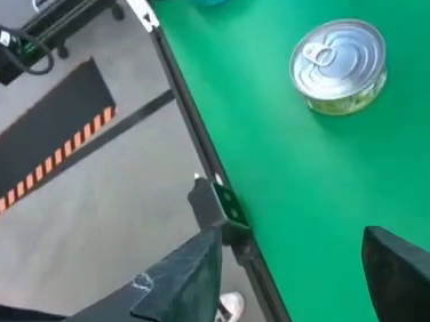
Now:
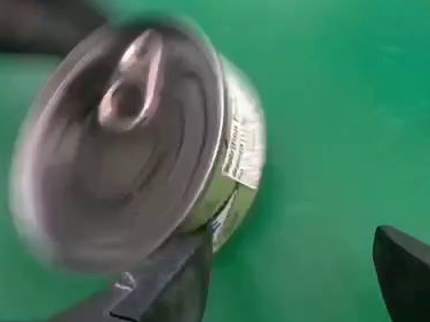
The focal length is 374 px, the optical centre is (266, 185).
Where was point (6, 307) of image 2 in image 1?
[274, 149]
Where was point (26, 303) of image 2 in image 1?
[283, 149]
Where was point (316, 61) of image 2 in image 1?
out of view
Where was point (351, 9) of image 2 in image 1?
out of view
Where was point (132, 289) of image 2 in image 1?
on the gripper
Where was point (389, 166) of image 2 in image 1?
out of view
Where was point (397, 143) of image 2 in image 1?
out of view
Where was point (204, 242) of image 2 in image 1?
on the gripper
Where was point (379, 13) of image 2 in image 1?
out of view
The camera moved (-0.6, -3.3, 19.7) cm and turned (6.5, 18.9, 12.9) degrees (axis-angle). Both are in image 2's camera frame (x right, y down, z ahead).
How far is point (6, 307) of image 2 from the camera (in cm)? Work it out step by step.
Match in image 1: (274, 149)
Lens distortion: small
With the camera's turn undone = (274, 149) rotated by (-6.5, -18.9, -12.9) degrees = (144, 204)
Parallax in x = 144 - 6 = 138 px
Pixels from centre = 144 - 266 = -122 px
Depth = (focal length · move right - pixels from centre · move ahead) / parallax = (374 · (-0.6) - (-122) · 19.7) / 138 = (-224.4 - (-2403.4)) / 138 = 2179 / 138 = 15.8 cm
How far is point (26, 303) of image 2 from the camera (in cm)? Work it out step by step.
Match in image 1: (283, 149)
Lens distortion: small
With the camera's turn undone = (283, 149) rotated by (-6.5, -18.9, -12.9) degrees = (154, 202)
Parallax in x = 154 - 26 = 128 px
Pixels from centre = 154 - 266 = -112 px
Depth = (focal length · move right - pixels from centre · move ahead) / parallax = (374 · (-0.6) - (-112) · 19.7) / 128 = (-224.4 - (-2206.4)) / 128 = 1982 / 128 = 15.5 cm
